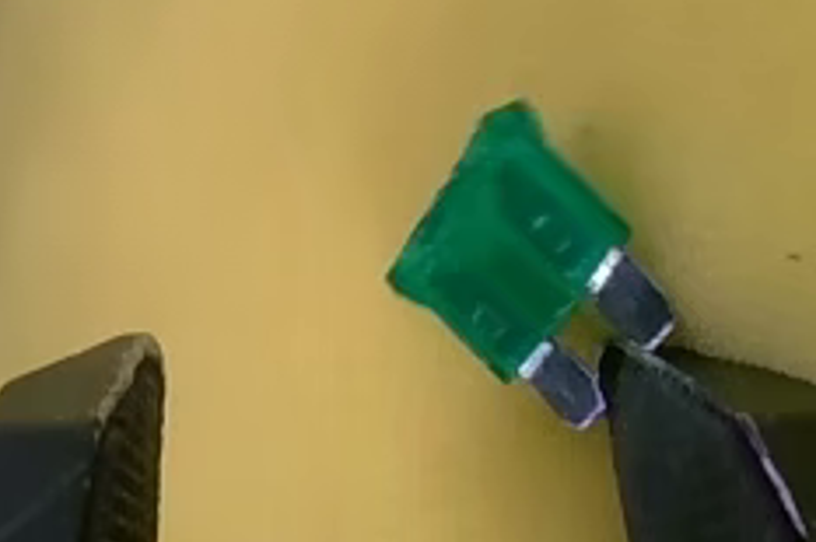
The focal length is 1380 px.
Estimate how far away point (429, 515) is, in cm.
11.3
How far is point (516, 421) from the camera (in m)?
0.107
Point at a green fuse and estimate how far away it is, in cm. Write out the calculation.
Location: (516, 246)
Edge pixels: (445, 185), (642, 348)
Span in pixels = sqrt((642 - 445)^2 + (348 - 185)^2) = 256 px
Actual span ≈ 1.8 cm
Distance = focal length * actual span / span in pixels = 1380 * 1.8 / 256 = 9.7 cm
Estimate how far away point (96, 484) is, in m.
0.075
